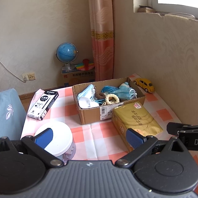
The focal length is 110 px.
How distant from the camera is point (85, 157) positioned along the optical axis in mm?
268

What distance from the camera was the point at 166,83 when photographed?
0.417 meters

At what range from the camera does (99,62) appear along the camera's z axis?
0.899 m

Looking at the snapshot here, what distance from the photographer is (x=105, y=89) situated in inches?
17.50

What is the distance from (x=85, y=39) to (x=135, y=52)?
74.7cm

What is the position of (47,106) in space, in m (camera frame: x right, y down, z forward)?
(-0.194, 0.029, 0.398)

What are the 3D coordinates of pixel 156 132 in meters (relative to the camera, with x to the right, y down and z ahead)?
(0.151, 0.083, 0.258)

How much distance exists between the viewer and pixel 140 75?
2.001 ft

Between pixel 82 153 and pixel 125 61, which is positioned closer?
pixel 82 153

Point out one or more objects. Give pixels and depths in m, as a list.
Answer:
- gold tissue pack (136, 120): 0.288 m
- open cardboard box (90, 114): 0.327 m
- cream scrunchie (112, 98): 0.383 m
- white lid (56, 137): 0.240 m
- blue-covered bed (0, 127): 0.494 m
- black-and-white pen box (43, 105): 0.401 m

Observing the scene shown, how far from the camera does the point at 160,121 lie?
1.163 feet

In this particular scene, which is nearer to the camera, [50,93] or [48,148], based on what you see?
[48,148]

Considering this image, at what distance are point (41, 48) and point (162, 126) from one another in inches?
49.98

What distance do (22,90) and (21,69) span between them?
0.299m

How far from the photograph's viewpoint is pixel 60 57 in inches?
39.31

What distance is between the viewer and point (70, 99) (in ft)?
1.487

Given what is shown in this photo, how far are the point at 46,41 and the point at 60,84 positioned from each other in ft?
1.892

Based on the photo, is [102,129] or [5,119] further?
[5,119]
